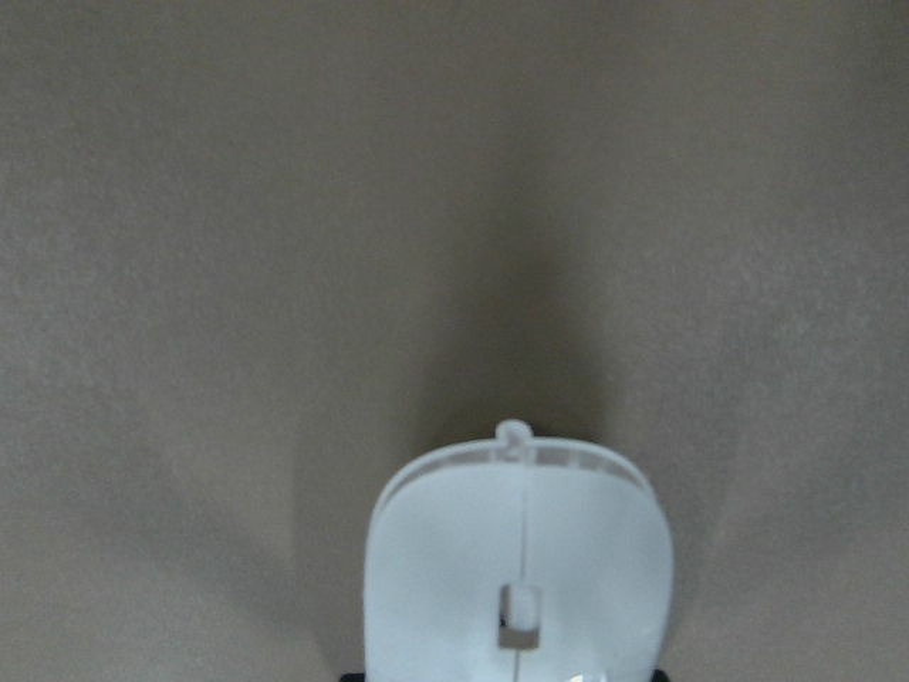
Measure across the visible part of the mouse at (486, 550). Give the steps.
True span ≈ 6.1 cm
Edge pixels: (367, 550), (672, 550)
Apparent span = 672 − 367 = 305 px
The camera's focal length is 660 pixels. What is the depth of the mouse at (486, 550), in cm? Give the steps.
Depth = focal length × true span ÷ apparent span = 660 × 6.1 ÷ 305 = 13.2 cm
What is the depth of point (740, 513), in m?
0.147
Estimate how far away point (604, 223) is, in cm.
10.9
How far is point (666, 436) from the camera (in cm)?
13.4
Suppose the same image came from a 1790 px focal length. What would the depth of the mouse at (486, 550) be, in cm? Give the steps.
Depth = focal length × true span ÷ apparent span = 1790 × 6.1 ÷ 305 = 35.8 cm
